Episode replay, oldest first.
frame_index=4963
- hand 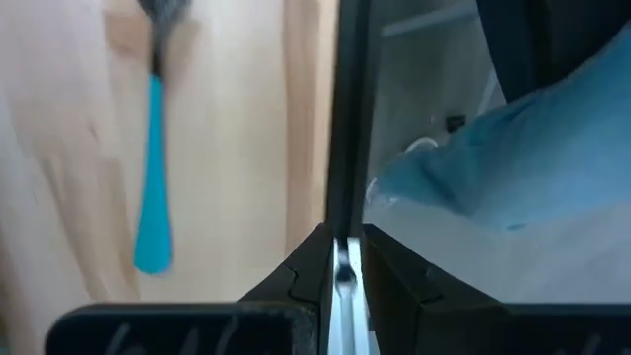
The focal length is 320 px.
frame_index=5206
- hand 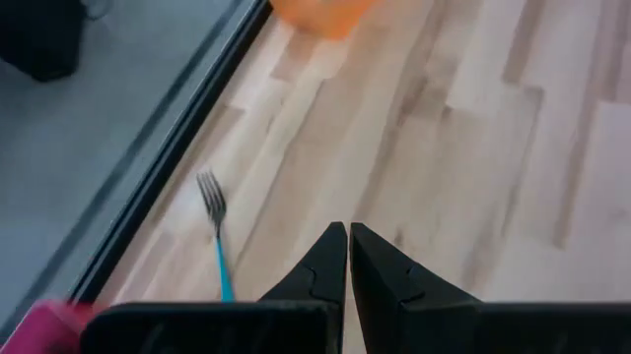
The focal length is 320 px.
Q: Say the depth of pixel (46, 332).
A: ~30.3 cm
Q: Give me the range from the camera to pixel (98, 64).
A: ~192.1 cm
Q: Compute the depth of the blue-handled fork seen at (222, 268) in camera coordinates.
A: ~32.6 cm
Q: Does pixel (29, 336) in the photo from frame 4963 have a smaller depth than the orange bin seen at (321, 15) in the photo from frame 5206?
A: yes
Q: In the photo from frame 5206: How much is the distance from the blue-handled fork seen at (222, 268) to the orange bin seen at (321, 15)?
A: ~31.2 cm
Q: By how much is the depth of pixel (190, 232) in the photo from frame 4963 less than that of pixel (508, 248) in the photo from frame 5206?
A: 10.9 cm
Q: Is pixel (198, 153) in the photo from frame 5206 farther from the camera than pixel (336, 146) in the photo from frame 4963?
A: yes
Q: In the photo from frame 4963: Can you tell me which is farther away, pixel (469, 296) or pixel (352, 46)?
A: pixel (352, 46)
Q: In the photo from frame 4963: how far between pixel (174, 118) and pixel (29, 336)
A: ~14.7 cm
